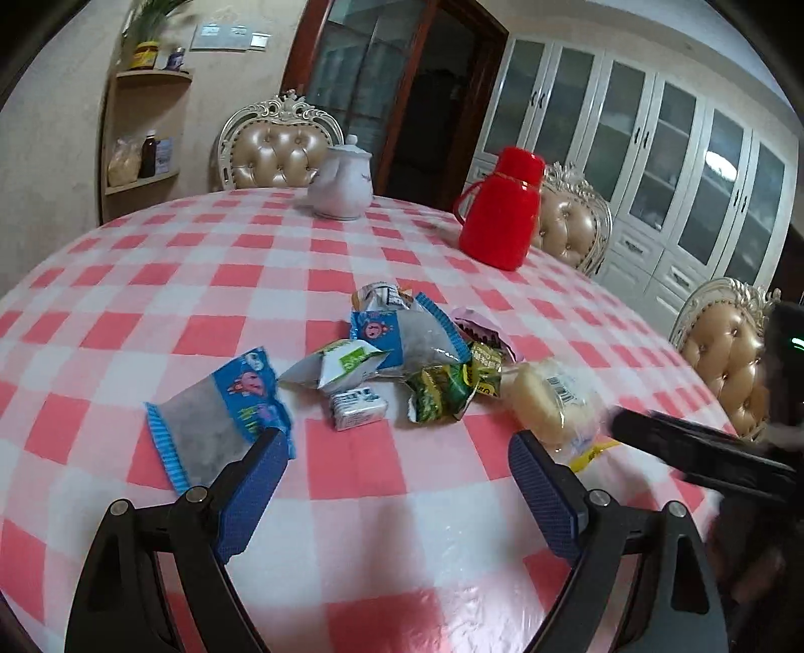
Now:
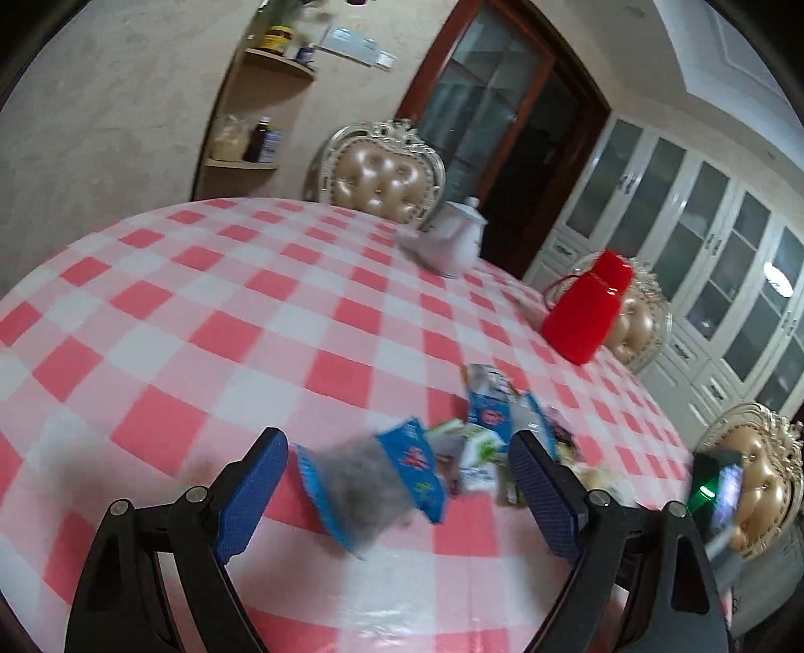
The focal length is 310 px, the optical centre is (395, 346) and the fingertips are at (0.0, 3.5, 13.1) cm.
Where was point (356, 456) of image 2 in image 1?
[191, 397]
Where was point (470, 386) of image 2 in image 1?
[359, 308]
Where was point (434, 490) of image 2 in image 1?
[263, 415]
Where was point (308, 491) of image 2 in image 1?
[157, 445]
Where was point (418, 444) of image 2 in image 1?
[256, 369]
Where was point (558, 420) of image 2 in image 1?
[476, 321]
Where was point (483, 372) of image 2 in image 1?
[372, 290]
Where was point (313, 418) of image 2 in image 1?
[179, 377]
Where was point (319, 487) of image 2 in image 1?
[168, 440]
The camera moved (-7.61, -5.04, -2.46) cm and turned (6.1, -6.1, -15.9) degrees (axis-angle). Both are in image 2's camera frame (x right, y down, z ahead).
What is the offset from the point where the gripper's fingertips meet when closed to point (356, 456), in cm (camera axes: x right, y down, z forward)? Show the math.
Same point in image 1: (191, 397)
Lens distortion: too large to triangulate
Depth ~ 16.8 cm
Right of the camera ~ -2.2 cm
Down from the camera ~ 6.3 cm
Offset = (right, down, depth) - fingertips = (-2.2, 6.3, 16.8) - (0.0, 3.5, 13.1) = (-2.2, 2.8, 3.7) cm
Between the fingers? no
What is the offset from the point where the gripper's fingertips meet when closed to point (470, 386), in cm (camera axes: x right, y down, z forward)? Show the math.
Same point in image 1: (359, 308)
Lens distortion: small
With the camera's turn undone = (359, 308) rotated by (-6.1, 6.1, 15.9) degrees = (399, 337)
Disparity in x = 399 - 470 = -71 px
Pixels from centre = 399 - 395 = 4 px
Depth = (focal length * move right - pixels from centre * move ahead) / disparity = (310 * (-7.61) - 4 * (-2.46)) / (-71) = (-2359.1 - (-9.84)) / (-71) = -2349.26 / (-71) = 33.1 cm
Right of the camera ~ 8.3 cm
Down from the camera ~ 4.3 cm
Offset = (right, down, depth) - fingertips = (8.3, 4.3, 33.1) - (0.0, 3.5, 13.1) = (8.3, 0.8, 20.0) cm
Between the fingers? no
